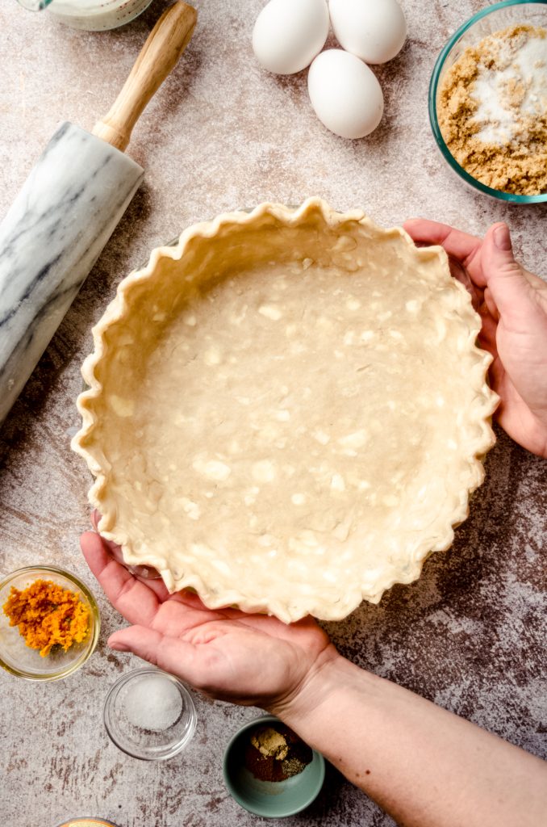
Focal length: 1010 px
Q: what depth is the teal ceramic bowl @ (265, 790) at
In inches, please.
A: The depth is 24.8 in.
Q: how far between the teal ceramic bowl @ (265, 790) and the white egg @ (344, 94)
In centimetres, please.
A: Close to 42.7 cm.
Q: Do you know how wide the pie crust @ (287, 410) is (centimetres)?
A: Maybe 25.0 cm.
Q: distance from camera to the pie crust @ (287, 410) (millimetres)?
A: About 600 mm from the camera.
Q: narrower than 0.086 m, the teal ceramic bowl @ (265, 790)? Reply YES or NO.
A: YES
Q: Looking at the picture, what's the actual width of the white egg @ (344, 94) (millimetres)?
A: I'd say 41 mm.
